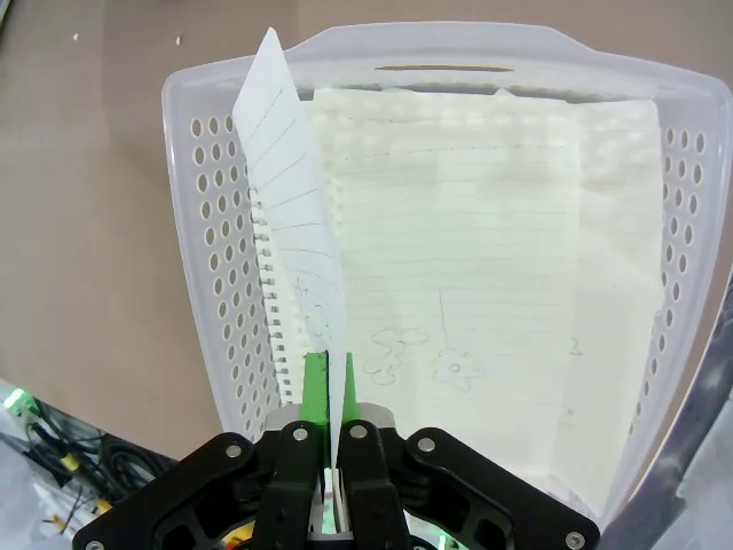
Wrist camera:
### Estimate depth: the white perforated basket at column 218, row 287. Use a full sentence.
Looking through the camera, the white perforated basket at column 218, row 287 is about 185 millimeters away.

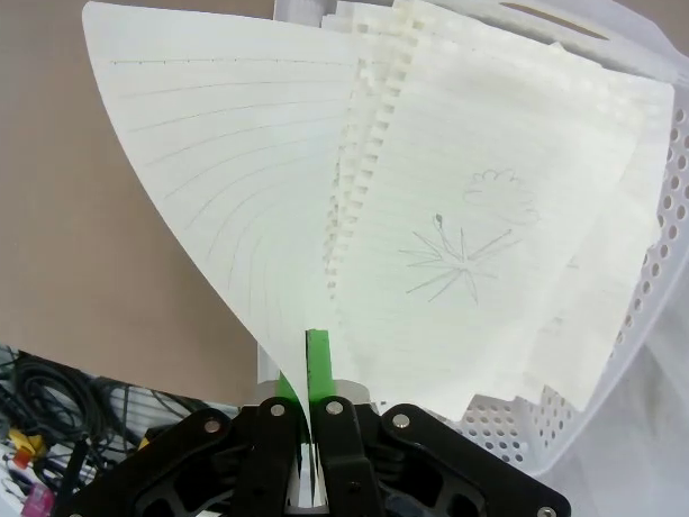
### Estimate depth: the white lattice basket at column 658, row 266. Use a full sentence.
Looking through the camera, the white lattice basket at column 658, row 266 is about 178 millimeters away.

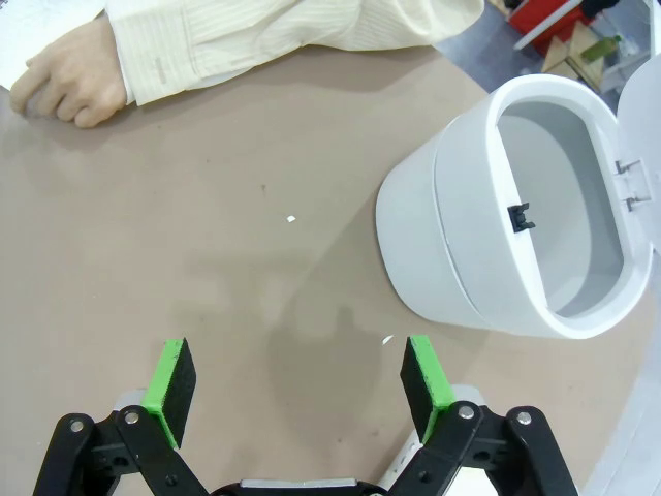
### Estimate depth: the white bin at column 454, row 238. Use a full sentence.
Looking through the camera, the white bin at column 454, row 238 is about 177 millimeters away.

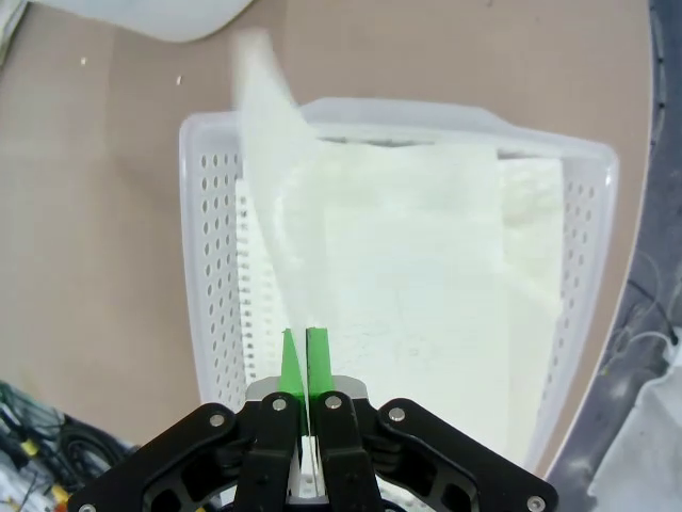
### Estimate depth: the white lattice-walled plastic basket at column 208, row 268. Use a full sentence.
Looking through the camera, the white lattice-walled plastic basket at column 208, row 268 is about 207 millimeters away.

